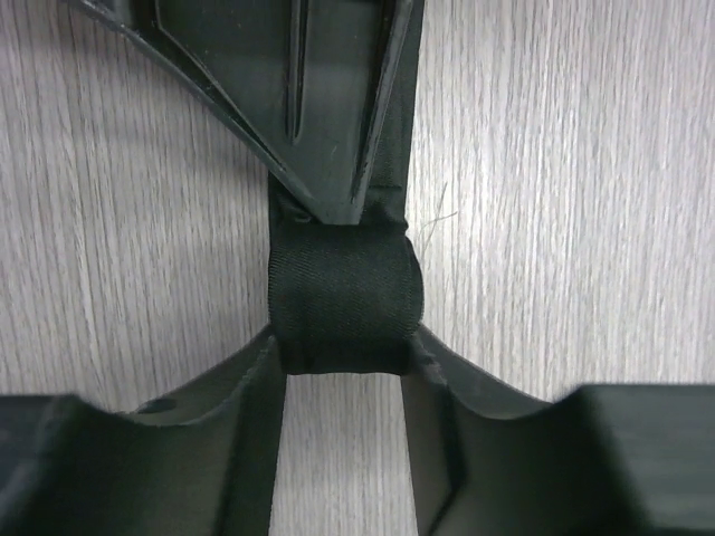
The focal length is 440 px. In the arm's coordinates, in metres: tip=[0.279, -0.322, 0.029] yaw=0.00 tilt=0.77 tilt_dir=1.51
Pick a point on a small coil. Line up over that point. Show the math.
Small coil: pixel (346, 296)
Spot straight below the gripper: (348, 324)
Error right in the image ≈ -0.002 m
Error up in the image ≈ 0.015 m
Image right, in the arm's axes = (cos(yaw), sin(yaw)) = (cos(0.00), sin(0.00)) = (1.000, 0.000)
Image up, in the arm's axes = (-sin(yaw), cos(yaw)) = (0.000, 1.000)
Move = error right × image right + error up × image up = -0.002 × (1.000, 0.000) + 0.015 × (0.000, 1.000) = (-0.002, 0.015) m
Target = tip + move = (0.279, -0.322) + (-0.002, 0.015) = (0.277, -0.307) m
Length of the move = √((-0.002)² + 0.015²) = 0.015 m
Lined up before moving (within 0.02 m)? 0.015 < 0.02, so yes
